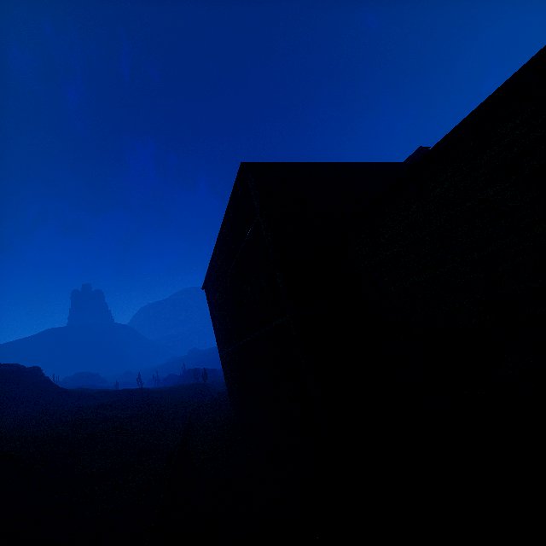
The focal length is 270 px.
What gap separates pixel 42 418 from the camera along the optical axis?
27.7 metres

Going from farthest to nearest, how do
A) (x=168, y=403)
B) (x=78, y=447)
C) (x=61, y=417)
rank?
1. (x=168, y=403)
2. (x=61, y=417)
3. (x=78, y=447)

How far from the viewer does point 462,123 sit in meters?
5.27

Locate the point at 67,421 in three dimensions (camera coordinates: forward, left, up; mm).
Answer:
(24031, 18061, -13105)

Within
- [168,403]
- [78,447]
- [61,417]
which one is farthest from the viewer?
[168,403]

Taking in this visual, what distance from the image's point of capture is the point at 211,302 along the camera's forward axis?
75.6 feet

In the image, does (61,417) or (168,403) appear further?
(168,403)

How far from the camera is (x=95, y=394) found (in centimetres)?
4316

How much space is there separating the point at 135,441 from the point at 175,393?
2549 cm

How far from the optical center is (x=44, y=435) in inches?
675

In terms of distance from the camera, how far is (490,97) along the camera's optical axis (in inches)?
189

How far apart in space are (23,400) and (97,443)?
26184 mm

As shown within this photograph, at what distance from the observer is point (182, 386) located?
177 ft

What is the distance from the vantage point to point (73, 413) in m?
29.9

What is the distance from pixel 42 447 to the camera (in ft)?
49.4

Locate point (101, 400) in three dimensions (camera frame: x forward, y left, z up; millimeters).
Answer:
(39406, 24690, -18410)

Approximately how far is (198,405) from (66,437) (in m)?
14.3

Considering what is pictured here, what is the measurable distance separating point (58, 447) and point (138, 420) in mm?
9853

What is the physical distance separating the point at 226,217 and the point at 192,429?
17.7m

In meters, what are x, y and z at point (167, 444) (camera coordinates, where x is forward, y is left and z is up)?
(19.20, 7.41, -12.09)

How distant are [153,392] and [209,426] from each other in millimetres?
27592
